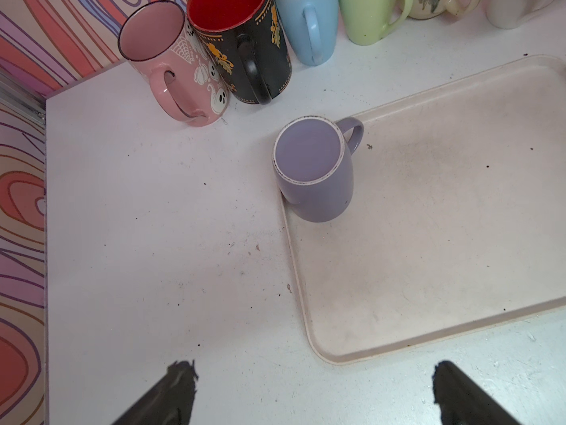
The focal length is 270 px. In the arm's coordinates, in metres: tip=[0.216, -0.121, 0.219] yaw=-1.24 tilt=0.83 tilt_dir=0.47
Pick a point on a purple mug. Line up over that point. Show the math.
Purple mug: at (314, 169)
Going straight down, the gripper lands at: (340, 348)
Error right in the picture ≈ -0.014 m
Error up in the picture ≈ 0.153 m
Picture right, in the arm's axes = (cos(yaw), sin(yaw)) = (cos(-1.24), sin(-1.24)) = (0.325, -0.946)
Picture up, in the arm's axes = (-sin(yaw), cos(yaw)) = (0.946, 0.325)
Move = error right × picture right + error up × picture up = -0.014 × (0.325, -0.946) + 0.153 × (0.946, 0.325) = (0.140, 0.063) m
New position = tip + move = (0.216, -0.121) + (0.140, 0.063) = (0.356, -0.058) m
Length of the move = √(0.140² + 0.063²) = 0.154 m
Already lined up (within 0.02 m)? 0.154 ≥ 0.02, so no
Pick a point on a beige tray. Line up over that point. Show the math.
Beige tray: at (488, 219)
Going straight down, the gripper lands at: (340, 348)
Error right in the picture ≈ 0.171 m
Error up in the picture ≈ 0.124 m
Picture right, in the arm's axes = (cos(yaw), sin(yaw)) = (cos(-1.24), sin(-1.24)) = (0.325, -0.946)
Picture up, in the arm's axes = (-sin(yaw), cos(yaw)) = (0.946, 0.325)
Move = error right × picture right + error up × picture up = 0.171 × (0.325, -0.946) + 0.124 × (0.946, 0.325) = (0.173, -0.121) m
New position = tip + move = (0.216, -0.121) + (0.173, -0.121) = (0.389, -0.242) m
Length of the move = √(0.173² + (-0.121)²) = 0.211 m
Already lined up (within 0.02 m)? 0.211 ≥ 0.02, so no
